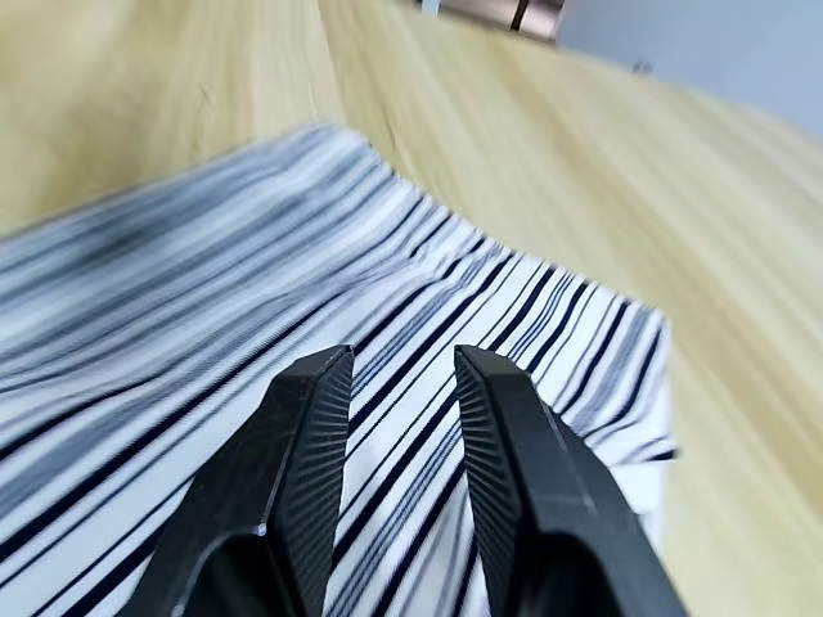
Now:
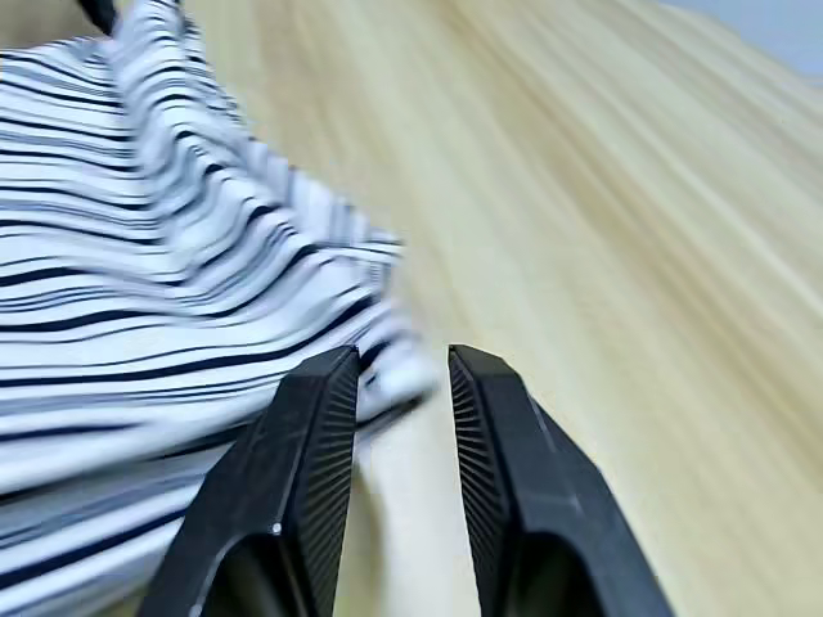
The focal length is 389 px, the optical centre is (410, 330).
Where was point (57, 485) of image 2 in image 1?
moved
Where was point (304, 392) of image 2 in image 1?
on the gripper
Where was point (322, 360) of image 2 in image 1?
on the gripper
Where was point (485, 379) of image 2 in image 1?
on the gripper
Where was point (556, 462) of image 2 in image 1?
on the gripper
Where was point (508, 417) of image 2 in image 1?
on the gripper
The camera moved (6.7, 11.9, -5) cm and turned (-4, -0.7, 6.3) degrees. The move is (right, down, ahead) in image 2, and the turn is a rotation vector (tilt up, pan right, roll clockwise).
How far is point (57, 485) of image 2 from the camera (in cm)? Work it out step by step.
Match in image 1: it moved, so can't triangulate
Depth ≈ 9.0 cm
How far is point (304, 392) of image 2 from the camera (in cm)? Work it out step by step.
Match in image 1: it moves with the camera, so can't triangulate
Depth ≈ 7.1 cm
